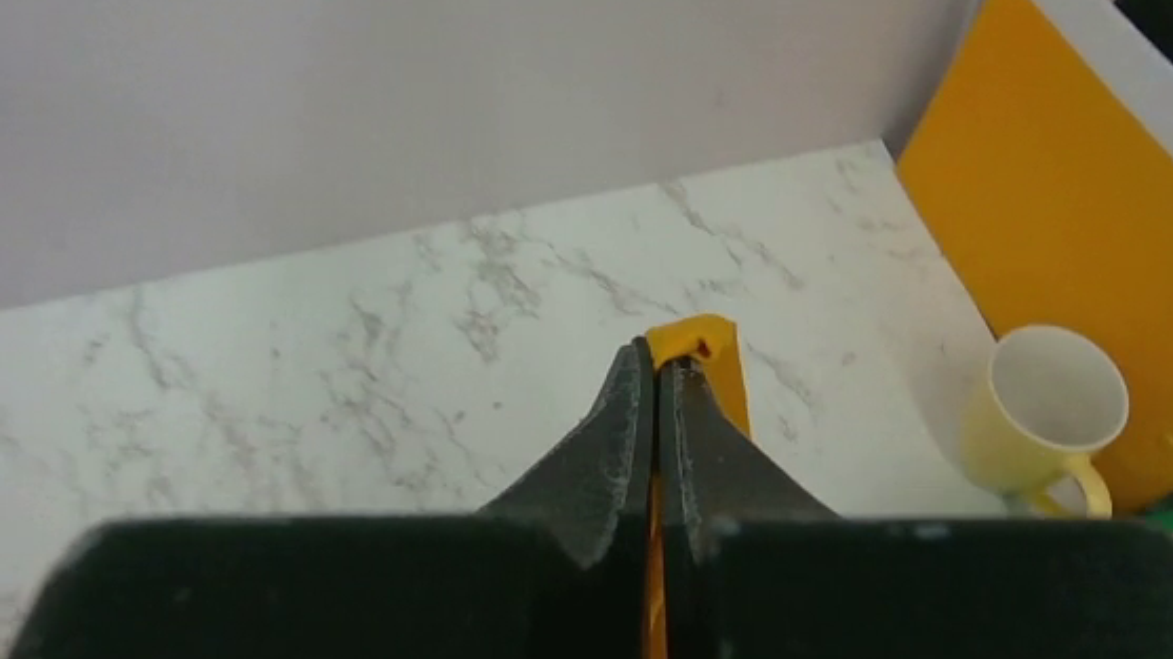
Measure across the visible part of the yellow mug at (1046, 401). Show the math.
Real size ≈ 11.3 cm
Endpoints: (1030, 503), (1059, 328)
Size in the image = √((1059 - 1030)² + (503 - 328)²) = 177 px
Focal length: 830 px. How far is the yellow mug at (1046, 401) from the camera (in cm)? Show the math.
Distance from the camera = focal length · real size / size in the image = 830 · 11.3 / 177 = 53.0 cm
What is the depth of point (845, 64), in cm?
64.5
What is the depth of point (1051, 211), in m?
0.543
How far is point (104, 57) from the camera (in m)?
0.474
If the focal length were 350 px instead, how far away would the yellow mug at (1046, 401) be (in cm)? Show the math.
Distance from the camera = focal length · real size / size in the image = 350 · 11.3 / 177 = 22.3 cm
